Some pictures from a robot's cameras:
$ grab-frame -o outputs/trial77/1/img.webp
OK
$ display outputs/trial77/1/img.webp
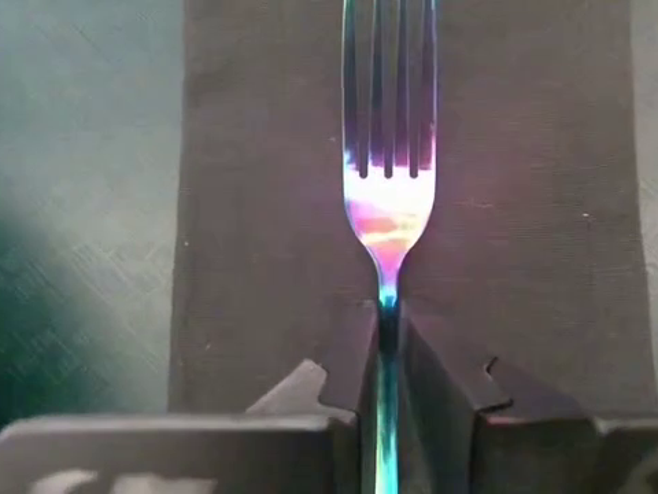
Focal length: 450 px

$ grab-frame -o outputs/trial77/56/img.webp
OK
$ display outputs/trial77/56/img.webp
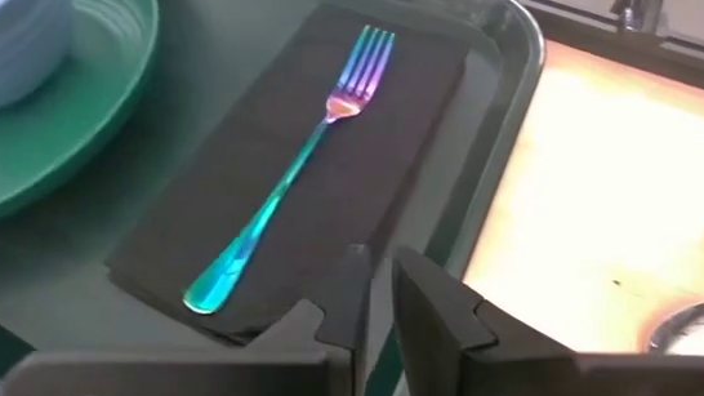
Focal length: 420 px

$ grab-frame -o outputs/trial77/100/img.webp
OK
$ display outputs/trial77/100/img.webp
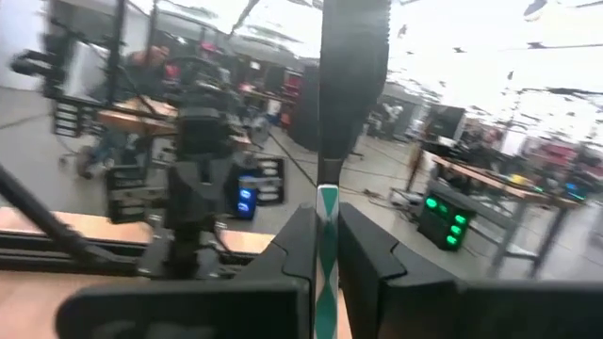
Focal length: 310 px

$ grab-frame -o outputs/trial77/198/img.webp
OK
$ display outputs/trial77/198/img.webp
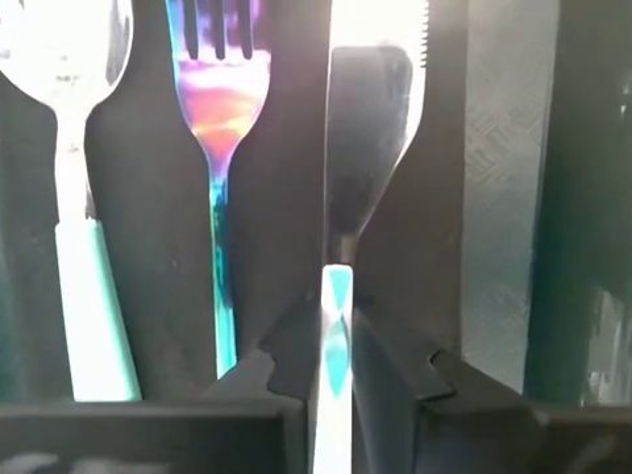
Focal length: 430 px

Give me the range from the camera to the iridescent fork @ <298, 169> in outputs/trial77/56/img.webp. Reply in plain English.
In camera coordinates, the iridescent fork @ <298, 169> in outputs/trial77/56/img.webp has a depth of 25.0 cm.
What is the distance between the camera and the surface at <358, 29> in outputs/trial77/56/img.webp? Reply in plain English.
The surface at <358, 29> in outputs/trial77/56/img.webp lies at roughly 31.7 cm from the camera.
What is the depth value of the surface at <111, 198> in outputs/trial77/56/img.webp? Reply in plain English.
The estimated depth of the surface at <111, 198> in outputs/trial77/56/img.webp from the camera is 24.7 cm.
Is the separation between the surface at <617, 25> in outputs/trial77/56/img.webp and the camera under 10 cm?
Nope
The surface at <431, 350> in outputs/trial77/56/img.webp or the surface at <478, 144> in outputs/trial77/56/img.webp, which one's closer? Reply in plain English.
Between the surface at <478, 144> in outputs/trial77/56/img.webp and the surface at <431, 350> in outputs/trial77/56/img.webp, the lens is nearest to the surface at <431, 350> in outputs/trial77/56/img.webp.
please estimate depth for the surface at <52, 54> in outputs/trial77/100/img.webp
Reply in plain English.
Along the camera's viewing axis, the surface at <52, 54> in outputs/trial77/100/img.webp is 151.0 cm out.
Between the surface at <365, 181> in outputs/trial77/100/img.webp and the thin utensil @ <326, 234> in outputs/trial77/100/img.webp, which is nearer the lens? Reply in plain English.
From the camera's viewpoint, the closer of the thin utensil @ <326, 234> in outputs/trial77/100/img.webp and the surface at <365, 181> in outputs/trial77/100/img.webp is the thin utensil @ <326, 234> in outputs/trial77/100/img.webp.
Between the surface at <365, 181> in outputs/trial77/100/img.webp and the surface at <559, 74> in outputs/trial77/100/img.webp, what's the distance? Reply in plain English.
Straight-line distance, the surface at <365, 181> in outputs/trial77/100/img.webp to the surface at <559, 74> in outputs/trial77/100/img.webp: 269.1 cm.
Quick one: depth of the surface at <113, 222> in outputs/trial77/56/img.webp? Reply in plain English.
Along the camera's viewing axis, the surface at <113, 222> in outputs/trial77/56/img.webp is 23.9 cm out.
